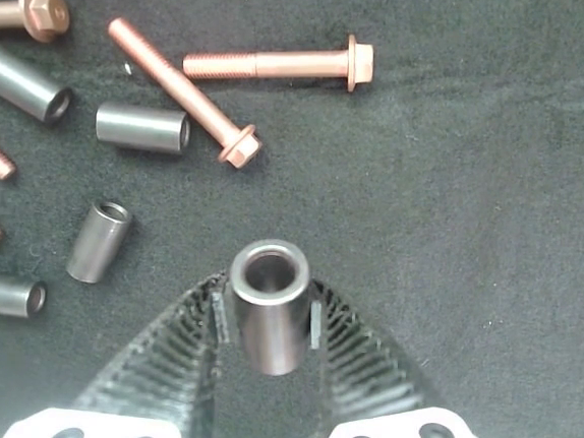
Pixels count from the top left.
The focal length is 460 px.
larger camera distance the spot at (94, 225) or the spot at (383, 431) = The spot at (94, 225).
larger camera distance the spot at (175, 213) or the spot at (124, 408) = The spot at (175, 213).
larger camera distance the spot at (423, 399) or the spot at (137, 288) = The spot at (137, 288).
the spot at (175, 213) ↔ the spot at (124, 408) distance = 139 millimeters.
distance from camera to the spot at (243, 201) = 212 millimeters.
